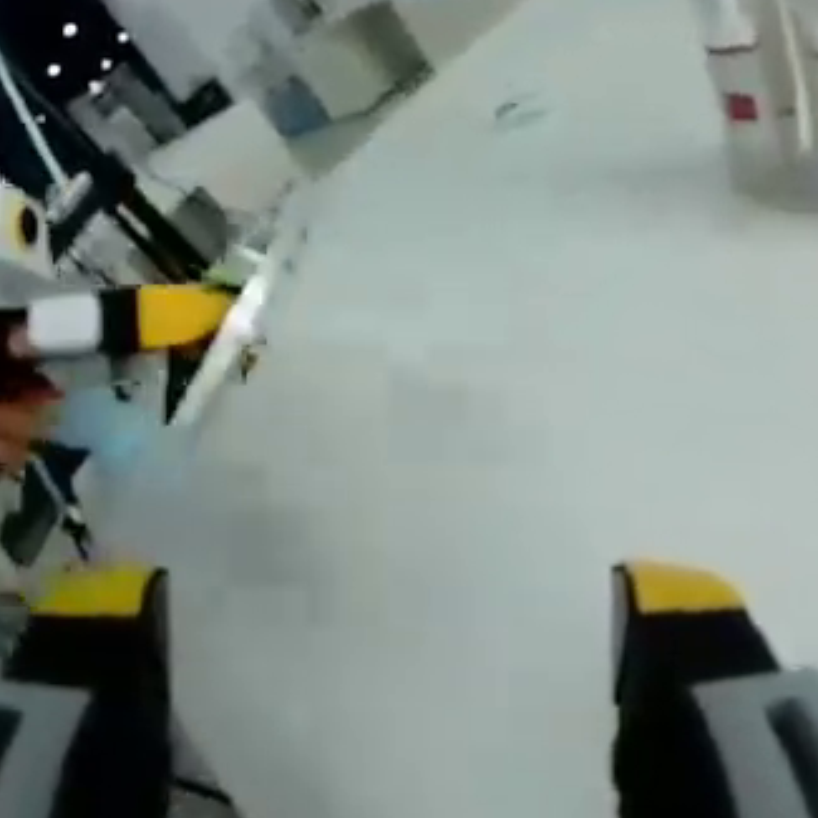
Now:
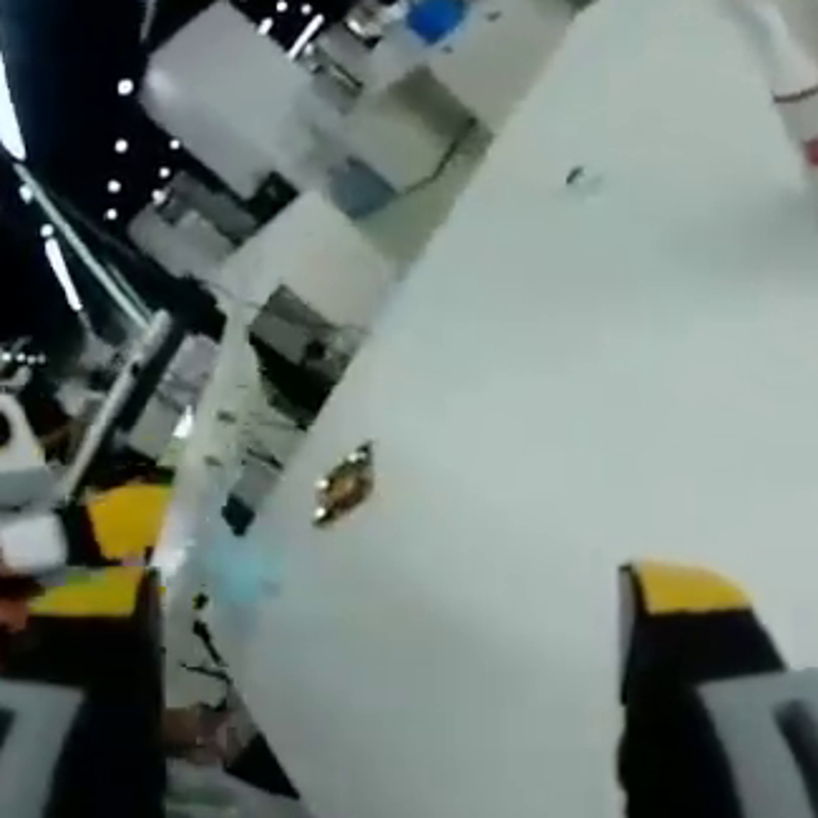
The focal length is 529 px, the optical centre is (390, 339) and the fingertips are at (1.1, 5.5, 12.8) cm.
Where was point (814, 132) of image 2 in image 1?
[737, 86]
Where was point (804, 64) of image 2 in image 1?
[740, 27]
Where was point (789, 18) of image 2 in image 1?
out of view
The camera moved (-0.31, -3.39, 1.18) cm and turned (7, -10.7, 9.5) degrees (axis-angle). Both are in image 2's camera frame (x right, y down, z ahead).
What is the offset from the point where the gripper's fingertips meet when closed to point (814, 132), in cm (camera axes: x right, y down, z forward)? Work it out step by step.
Match in image 1: (737, 86)
Lens distortion: too large to triangulate
Estimated depth: about 15.3 cm
Right of the camera: about 17.5 cm
Down from the camera: about -8.6 cm
Offset = (right, down, depth) - fingertips = (17.5, -8.6, 15.3) - (1.1, 5.5, 12.8) = (16.4, -14.1, 2.5) cm
If I closed now, would that point be between the fingertips? no
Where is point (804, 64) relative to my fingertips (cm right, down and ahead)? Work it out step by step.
Match in image 1: (740, 27)
Lens distortion: too large to triangulate
Estimated depth: about 13.8 cm
Right of the camera: about 16.3 cm
Down from the camera: about -10.8 cm
Offset = (right, down, depth) - fingertips = (16.3, -10.8, 13.8) - (1.1, 5.5, 12.8) = (15.2, -16.3, 1.0) cm
If I closed now, would that point be between the fingertips? no
